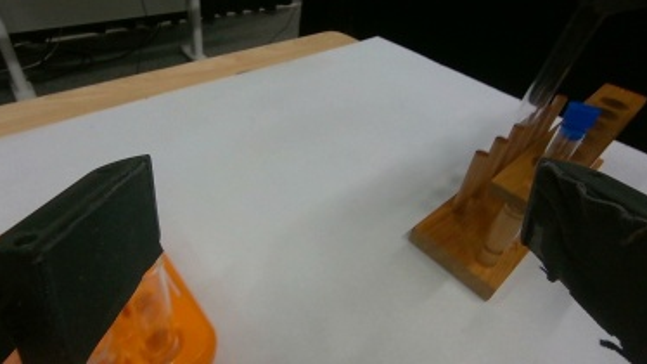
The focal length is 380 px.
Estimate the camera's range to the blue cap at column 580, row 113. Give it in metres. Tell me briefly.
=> Looking through the camera, the blue cap at column 580, row 113 is about 0.216 m away.
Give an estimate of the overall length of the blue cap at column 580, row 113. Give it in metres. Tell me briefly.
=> Lengthwise, the blue cap at column 580, row 113 comes in at around 0.022 m.
